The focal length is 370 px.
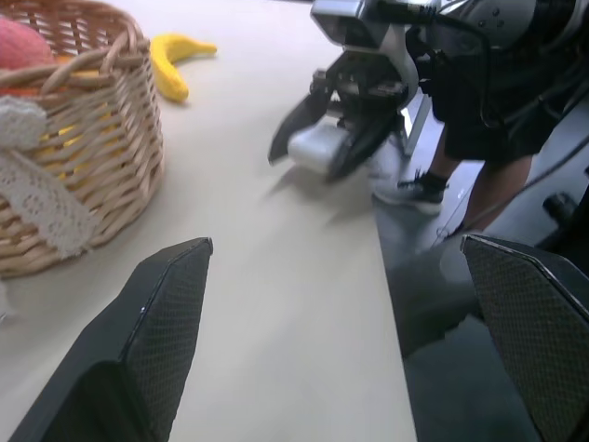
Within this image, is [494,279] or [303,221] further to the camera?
[303,221]

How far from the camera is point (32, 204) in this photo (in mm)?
168

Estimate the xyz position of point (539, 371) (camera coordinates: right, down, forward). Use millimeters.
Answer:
(48, 30, 70)

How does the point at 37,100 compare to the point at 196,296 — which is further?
the point at 37,100

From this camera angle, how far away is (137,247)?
0.759 ft

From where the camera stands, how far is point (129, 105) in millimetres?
188

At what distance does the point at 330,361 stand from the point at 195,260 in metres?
0.13

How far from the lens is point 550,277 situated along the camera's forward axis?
0.07 metres

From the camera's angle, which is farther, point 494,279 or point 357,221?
point 357,221

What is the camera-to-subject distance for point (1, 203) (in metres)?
0.17

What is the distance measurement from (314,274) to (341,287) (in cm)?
2.0

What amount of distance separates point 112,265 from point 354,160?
17.9cm

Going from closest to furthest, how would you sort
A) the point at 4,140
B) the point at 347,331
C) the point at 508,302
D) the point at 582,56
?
the point at 508,302
the point at 4,140
the point at 347,331
the point at 582,56

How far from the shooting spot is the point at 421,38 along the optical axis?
0.913 feet

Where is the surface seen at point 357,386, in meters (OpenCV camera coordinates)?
(0.032, 0.083, 0.181)

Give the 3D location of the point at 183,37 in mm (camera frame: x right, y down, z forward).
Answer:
(-132, -220, 434)

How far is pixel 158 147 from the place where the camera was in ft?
0.78

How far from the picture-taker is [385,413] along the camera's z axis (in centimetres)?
17.2

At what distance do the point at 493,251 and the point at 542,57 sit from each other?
0.28 m

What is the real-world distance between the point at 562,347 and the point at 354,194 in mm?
239

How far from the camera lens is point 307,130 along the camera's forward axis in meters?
0.29

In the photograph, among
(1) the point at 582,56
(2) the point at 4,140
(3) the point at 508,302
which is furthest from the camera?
(1) the point at 582,56

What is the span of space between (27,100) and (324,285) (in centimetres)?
17.3
